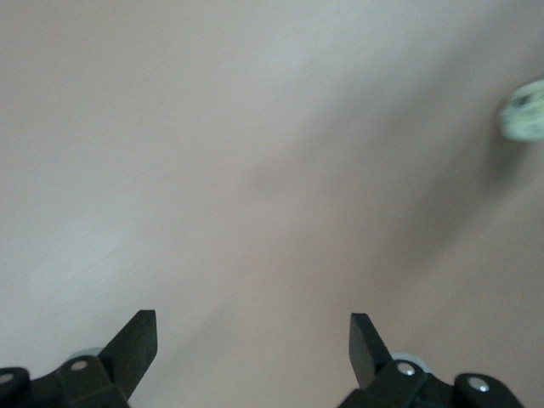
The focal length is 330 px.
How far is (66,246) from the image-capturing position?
0.382 meters

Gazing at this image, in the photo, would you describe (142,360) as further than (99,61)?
No

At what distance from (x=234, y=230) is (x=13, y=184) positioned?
0.827ft

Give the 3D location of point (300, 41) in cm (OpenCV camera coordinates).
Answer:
(3.1, -19.9, 39.2)

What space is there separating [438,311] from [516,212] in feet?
0.588

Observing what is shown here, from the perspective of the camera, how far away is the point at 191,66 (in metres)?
0.378

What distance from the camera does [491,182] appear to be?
0.453 m

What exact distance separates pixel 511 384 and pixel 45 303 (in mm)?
665

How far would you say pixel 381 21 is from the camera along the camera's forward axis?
0.404m

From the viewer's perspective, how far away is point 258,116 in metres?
0.396

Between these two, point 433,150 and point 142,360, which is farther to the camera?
point 433,150

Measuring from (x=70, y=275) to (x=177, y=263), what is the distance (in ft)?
0.407

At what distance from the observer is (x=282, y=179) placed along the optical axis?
41.0 cm

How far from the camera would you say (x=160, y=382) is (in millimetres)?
419

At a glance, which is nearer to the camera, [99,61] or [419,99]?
[99,61]

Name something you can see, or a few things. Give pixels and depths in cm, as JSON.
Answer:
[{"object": "tube", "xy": [525, 111], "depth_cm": 42.4}]

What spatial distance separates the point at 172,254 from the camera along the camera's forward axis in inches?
15.80

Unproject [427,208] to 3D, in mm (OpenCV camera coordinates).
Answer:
(206, 1, 443)
